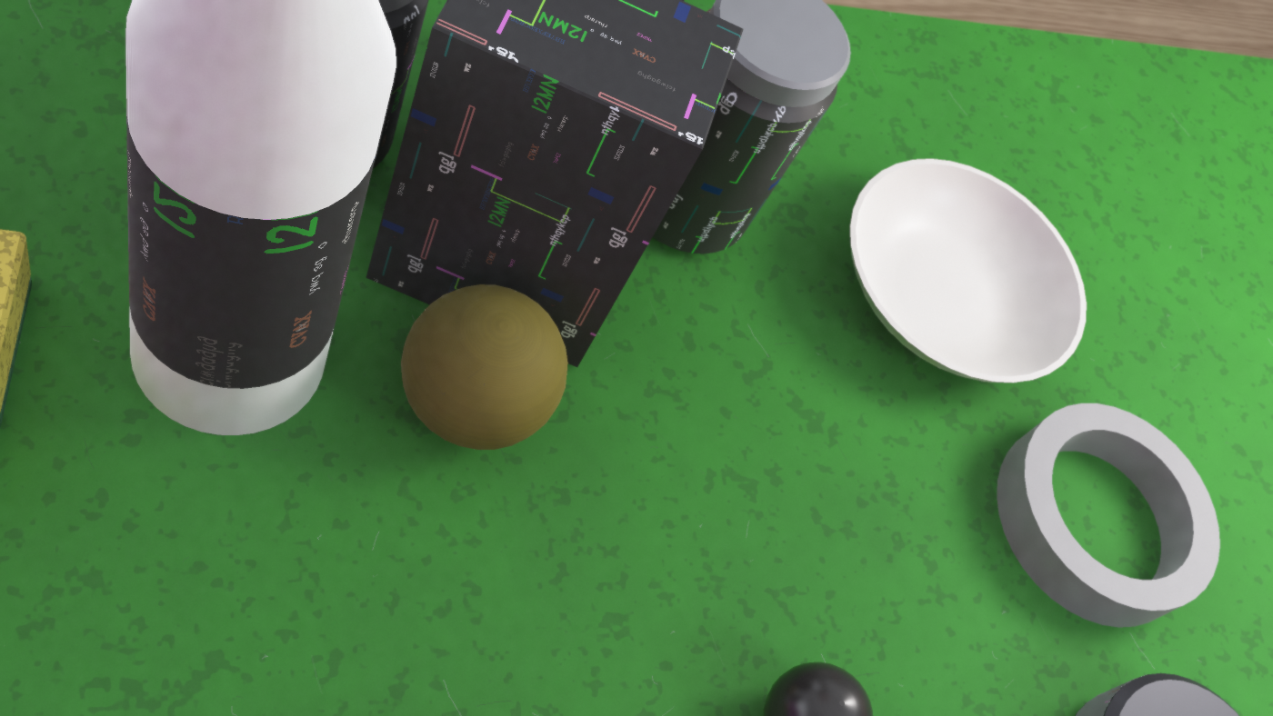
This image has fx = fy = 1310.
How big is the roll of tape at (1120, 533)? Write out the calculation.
Actual span ≈ 10.1 cm
Edge pixels: (1037, 425), (1177, 607)
Span in pixels = √((1177 − 1037)² + (607 − 425)²) = 230 px
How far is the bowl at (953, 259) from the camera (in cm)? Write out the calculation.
Actual span ≈ 13.0 cm
Edge pixels: (872, 178), (1059, 365)
Span in pixels = √((1059 − 872)² + (365 − 178)²) = 264 px
Distance = focal length × actual span ÷ span in pixels = 1310 × 13.0 ÷ 264 = 64.5 cm
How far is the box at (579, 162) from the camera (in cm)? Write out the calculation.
Actual span ≈ 10.0 cm
Edge pixels: (415, 93), (671, 201)
Span in pixels = √((671 − 415)² + (201 − 93)²) = 278 px
Distance = focal length × actual span ÷ span in pixels = 1310 × 10.0 ÷ 278 = 47.1 cm
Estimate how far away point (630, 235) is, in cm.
50.0
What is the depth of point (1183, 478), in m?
0.632
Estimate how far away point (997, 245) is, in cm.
68.9
